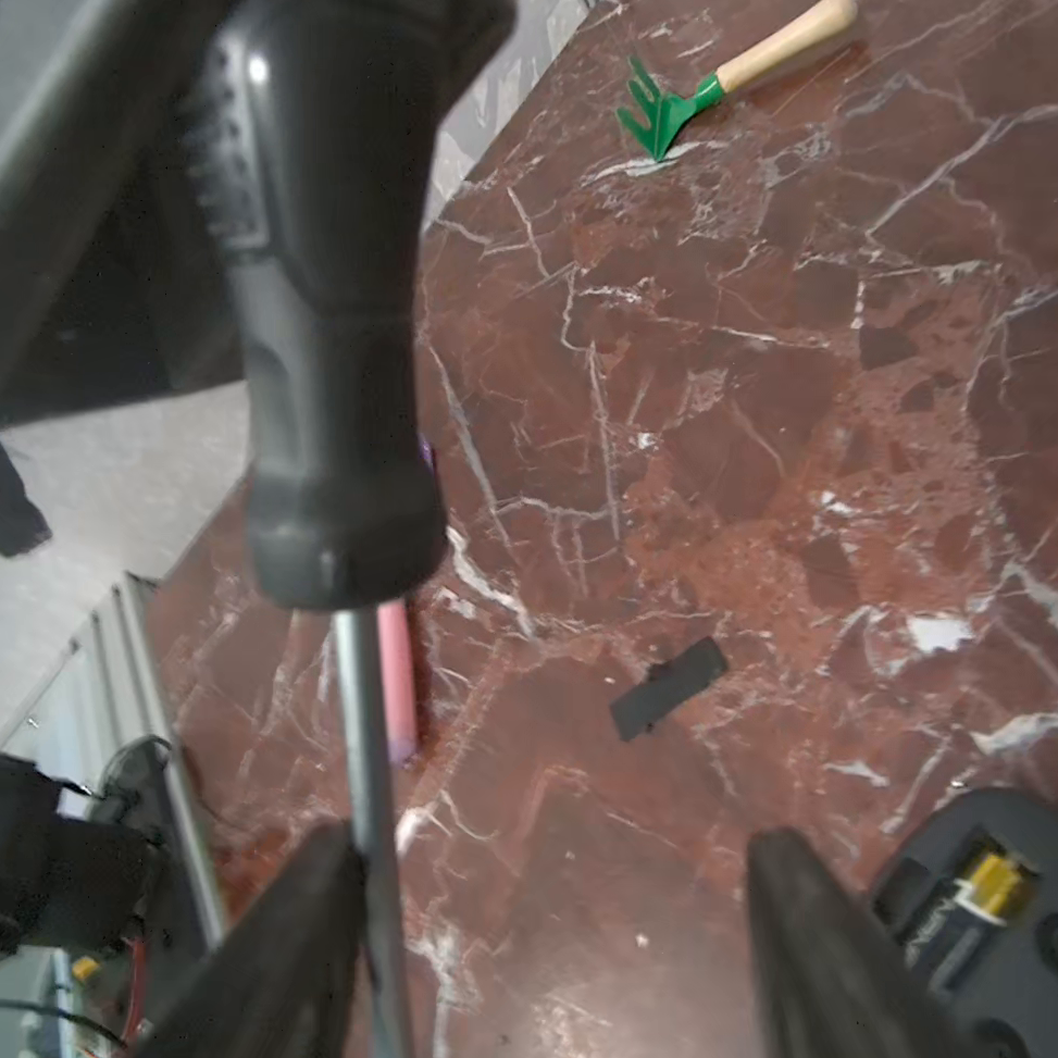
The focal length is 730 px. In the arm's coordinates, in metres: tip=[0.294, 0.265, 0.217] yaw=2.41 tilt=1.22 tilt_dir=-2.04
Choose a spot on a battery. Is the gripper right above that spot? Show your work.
Battery: pixel (957, 918)
Going straight down, the gripper lands at: (937, 978)
Error right in the image ≈ 0.020 m
Error up in the image ≈ 0.008 m
Image right, in the arm's axes = (cos(yaw), sin(yaw)) = (cos(2.41), sin(2.41)) = (-0.744, 0.668)
Image up, in the arm's axes = (-sin(yaw), cos(yaw)) = (-0.668, -0.744)
Move = error right × image right + error up × image up = 0.020 × (-0.744, 0.668) + 0.008 × (-0.668, -0.744) = (-0.020, 0.007) m
New position = tip + move = (0.294, 0.265) + (-0.020, 0.007) = (0.274, 0.272) m
Length of the move = √((-0.020)² + 0.007²) = 0.021 m
Lined up (within 0.02 m)? 0.021 ≥ 0.02, so no
